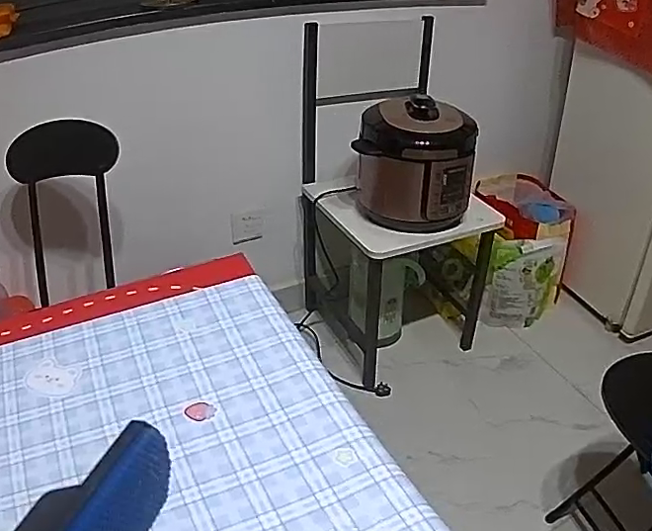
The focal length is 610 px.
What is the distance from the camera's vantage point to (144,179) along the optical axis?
4.732ft

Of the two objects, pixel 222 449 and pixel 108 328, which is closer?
pixel 222 449

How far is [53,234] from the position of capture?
1.39 meters

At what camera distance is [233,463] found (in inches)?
20.17

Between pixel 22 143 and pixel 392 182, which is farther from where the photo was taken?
pixel 392 182

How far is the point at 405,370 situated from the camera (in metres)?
1.64

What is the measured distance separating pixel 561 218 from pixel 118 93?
51.48 inches

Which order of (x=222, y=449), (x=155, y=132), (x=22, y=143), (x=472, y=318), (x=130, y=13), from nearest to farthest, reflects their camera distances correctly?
1. (x=222, y=449)
2. (x=22, y=143)
3. (x=130, y=13)
4. (x=155, y=132)
5. (x=472, y=318)

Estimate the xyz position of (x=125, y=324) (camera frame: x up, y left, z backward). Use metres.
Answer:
(-0.067, 0.230, -0.670)

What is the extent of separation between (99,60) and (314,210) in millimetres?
701

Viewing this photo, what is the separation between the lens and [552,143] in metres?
1.99

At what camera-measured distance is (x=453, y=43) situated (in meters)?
1.62

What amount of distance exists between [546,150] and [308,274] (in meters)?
0.93

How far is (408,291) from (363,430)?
133.3cm

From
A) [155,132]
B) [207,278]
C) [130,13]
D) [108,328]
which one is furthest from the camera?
[155,132]

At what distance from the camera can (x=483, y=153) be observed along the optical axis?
188.1 centimetres

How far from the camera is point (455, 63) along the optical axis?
5.432 ft

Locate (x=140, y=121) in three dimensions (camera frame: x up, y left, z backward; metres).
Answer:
(0.331, 0.439, -1.356)

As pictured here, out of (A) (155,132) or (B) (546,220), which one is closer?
(A) (155,132)

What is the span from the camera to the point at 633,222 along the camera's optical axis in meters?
1.56

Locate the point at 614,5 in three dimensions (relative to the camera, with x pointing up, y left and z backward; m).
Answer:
(0.708, -0.758, -1.402)

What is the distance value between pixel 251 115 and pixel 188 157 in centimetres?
18.8

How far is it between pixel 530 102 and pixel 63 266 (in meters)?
1.48
